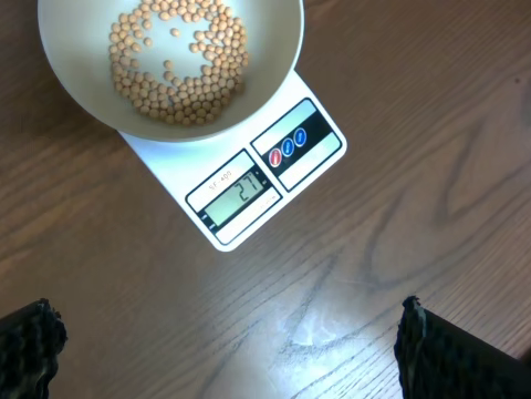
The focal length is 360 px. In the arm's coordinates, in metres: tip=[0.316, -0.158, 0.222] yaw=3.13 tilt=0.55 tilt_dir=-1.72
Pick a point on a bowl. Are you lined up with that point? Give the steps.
Bowl: pixel (169, 61)
Spot straight below the gripper: (210, 258)
Gap right in the picture ≈ -0.036 m
Gap up in the picture ≈ 0.158 m
Picture right, in the arm's axes = (cos(yaw), sin(yaw)) = (cos(3.13), sin(3.13)) = (-1.000, 0.012)
Picture up, in the arm's axes = (-sin(yaw), cos(yaw)) = (-0.012, -1.000)
Move = gap right × picture right + gap up × picture up = -0.036 × (-1.000, 0.012) + 0.158 × (-0.012, -1.000) = (0.034, -0.158) m
Goal = tip + move = (0.316, -0.158) + (0.034, -0.158) = (0.350, -0.316) m
Distance to move = √(0.034² + (-0.158)²) = 0.162 m
Lined up (within 0.02 m)? 0.162 ≥ 0.02, so no
